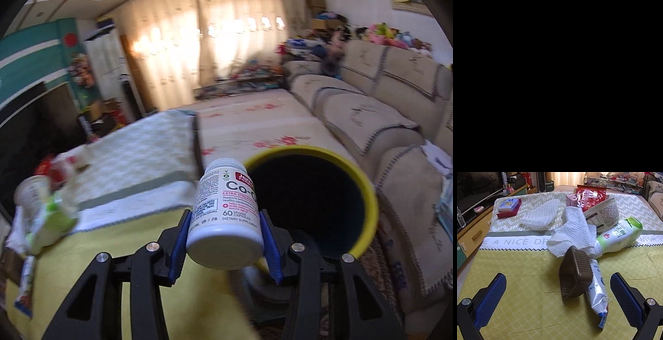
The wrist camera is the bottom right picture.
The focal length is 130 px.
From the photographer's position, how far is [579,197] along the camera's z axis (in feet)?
0.93

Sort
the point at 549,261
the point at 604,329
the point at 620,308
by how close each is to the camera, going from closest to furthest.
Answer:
1. the point at 604,329
2. the point at 620,308
3. the point at 549,261

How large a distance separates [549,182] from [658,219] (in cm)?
254.1

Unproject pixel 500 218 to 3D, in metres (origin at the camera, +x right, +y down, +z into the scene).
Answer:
(-0.204, -0.124, 0.385)

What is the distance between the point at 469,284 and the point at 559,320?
0.19 m

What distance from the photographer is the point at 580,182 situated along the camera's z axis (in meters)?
2.47

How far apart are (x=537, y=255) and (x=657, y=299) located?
0.856ft

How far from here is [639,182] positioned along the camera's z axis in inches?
77.40

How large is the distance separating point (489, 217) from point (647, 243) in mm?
1488

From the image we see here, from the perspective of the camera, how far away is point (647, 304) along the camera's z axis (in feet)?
0.21

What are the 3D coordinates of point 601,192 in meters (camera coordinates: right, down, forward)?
(0.110, -0.161, 0.290)

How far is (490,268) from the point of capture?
241 millimetres

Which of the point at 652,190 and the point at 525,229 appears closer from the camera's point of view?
the point at 525,229

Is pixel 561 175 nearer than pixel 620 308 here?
No

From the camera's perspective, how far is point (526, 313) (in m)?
0.18

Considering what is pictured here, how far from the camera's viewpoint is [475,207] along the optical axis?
126.4 centimetres

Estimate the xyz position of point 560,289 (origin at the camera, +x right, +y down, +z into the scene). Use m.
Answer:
(0.001, 0.057, 0.212)

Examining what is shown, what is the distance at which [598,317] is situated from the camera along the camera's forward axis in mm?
175

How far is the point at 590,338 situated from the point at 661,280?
187 millimetres

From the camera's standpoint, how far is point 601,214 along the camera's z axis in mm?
229

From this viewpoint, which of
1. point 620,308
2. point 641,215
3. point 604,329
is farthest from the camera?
point 641,215

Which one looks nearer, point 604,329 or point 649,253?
point 604,329

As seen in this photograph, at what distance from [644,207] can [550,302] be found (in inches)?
19.17
